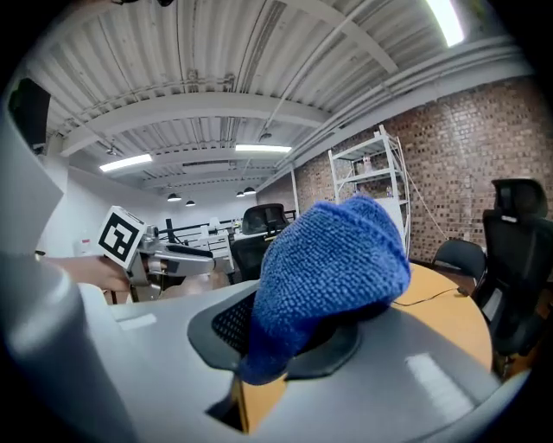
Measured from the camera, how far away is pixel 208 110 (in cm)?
133.1

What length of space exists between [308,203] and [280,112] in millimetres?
2511

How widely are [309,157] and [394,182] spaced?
2442 mm

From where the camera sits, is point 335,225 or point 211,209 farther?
point 211,209

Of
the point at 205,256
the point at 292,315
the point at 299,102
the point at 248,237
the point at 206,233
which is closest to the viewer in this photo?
the point at 292,315

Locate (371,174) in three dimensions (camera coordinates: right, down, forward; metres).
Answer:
(1.199, -0.559, 1.427)

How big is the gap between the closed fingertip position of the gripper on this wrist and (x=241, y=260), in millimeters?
824

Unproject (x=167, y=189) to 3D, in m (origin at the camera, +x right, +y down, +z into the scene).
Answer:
(-3.626, -0.913, 3.472)

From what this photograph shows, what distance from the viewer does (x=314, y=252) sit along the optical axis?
0.199ft

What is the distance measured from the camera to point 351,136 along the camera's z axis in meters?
2.065

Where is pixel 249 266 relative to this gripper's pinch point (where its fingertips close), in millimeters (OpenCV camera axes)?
(-204, 302, 810)

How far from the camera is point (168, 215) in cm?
352.9

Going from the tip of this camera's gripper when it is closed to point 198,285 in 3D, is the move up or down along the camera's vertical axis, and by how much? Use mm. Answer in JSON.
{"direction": "down", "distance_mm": 1184}

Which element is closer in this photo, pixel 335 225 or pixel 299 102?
pixel 335 225

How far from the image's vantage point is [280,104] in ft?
4.728

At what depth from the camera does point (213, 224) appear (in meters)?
2.467

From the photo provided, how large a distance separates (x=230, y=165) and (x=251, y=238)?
3.547 m

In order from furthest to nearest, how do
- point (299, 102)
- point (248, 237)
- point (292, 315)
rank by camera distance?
1. point (299, 102)
2. point (248, 237)
3. point (292, 315)

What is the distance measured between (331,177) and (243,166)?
2.746 m

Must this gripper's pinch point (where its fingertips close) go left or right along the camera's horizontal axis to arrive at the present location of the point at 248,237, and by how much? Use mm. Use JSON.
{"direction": "left", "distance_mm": 183}

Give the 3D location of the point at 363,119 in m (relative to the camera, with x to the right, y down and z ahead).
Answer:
(1.498, -1.719, 1.724)

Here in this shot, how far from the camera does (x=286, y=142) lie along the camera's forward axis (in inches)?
126.07

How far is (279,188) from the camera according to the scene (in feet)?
15.432

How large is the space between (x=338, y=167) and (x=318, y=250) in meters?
3.006

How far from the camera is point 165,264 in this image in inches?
5.89

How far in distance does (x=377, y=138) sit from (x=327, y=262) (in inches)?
77.51

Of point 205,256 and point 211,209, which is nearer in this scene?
point 205,256
